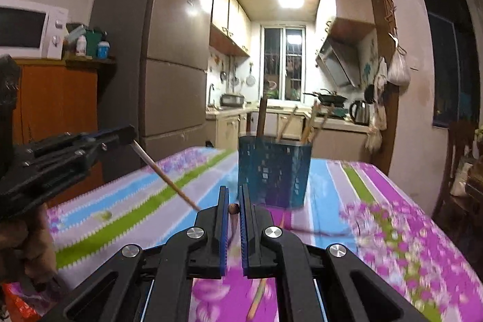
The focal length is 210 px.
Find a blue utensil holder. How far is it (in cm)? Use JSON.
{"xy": [274, 168], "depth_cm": 40.1}
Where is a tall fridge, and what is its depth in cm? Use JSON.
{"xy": [152, 11], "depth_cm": 78.2}
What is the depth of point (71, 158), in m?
0.112
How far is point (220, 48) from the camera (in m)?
2.923
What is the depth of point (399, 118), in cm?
109.7
